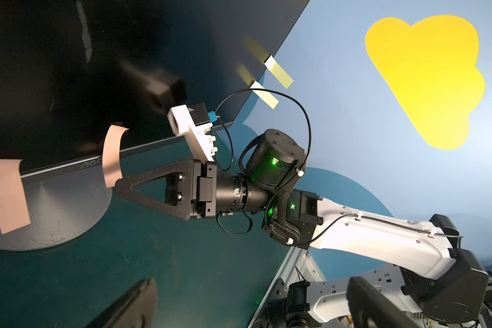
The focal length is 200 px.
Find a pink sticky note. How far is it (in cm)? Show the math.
Pixel: (110, 157)
Edge pixels: (109, 187), (117, 126)
Apparent span = sqrt((117 - 109)^2 + (187 - 126)^2) = 62 px
Physical span ≈ 6.8 cm
Distance from the camera = focal length * physical span / apparent span = 200 * 6.8 / 62 = 21.9 cm
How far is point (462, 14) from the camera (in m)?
0.428
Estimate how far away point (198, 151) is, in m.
0.257
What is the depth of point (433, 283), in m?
0.276
